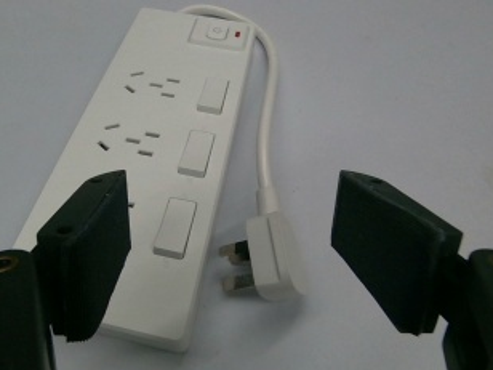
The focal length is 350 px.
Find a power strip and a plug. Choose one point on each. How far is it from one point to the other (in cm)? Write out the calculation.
Power strip: at (156, 125), depth ~ 19.4 cm
Plug: at (268, 252), depth ~ 14.8 cm
Difference across the image ~ 8.3 cm
Depth difference = 19.4 - 14.8 = 4.6 cm
Total distance = sqrt(difference across the image**2 + depth difference**2) = sqrt(8.3**2 + 4.6**2) = 9.5 cm
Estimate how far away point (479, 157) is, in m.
0.22
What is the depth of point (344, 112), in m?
0.23
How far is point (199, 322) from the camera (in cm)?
16.5
